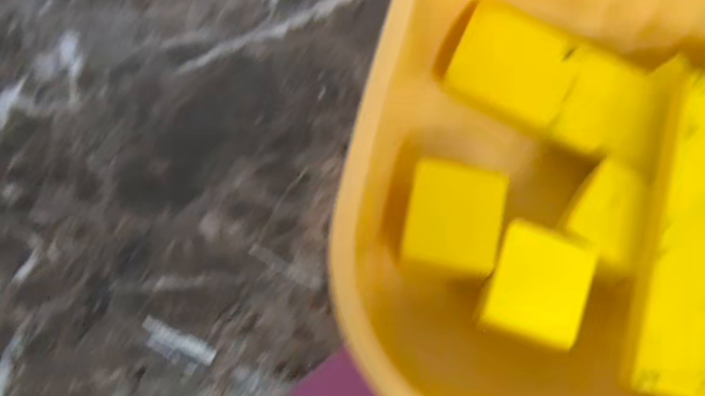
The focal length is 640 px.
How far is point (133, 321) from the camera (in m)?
0.217
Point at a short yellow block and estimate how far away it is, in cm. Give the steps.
Position in the image: (456, 200)
Edges: (444, 273), (464, 164)
Apparent size = √((464 − 444)² + (273 − 164)²) = 111 px
Real size ≈ 3.3 cm
Distance from the camera = focal length × real size / apparent size = 640 × 3.3 / 111 = 19.0 cm
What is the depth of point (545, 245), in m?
0.200
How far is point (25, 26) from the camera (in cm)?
23.1
